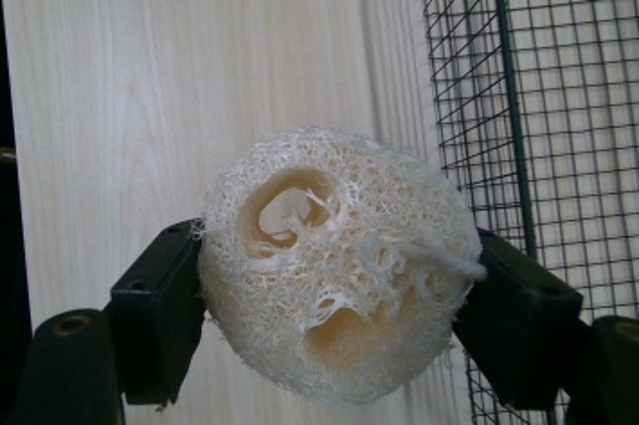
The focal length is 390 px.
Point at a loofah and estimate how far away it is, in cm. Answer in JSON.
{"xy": [341, 269], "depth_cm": 7.1}
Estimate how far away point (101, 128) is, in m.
0.227
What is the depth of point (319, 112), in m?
0.230
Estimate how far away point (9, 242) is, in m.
0.319
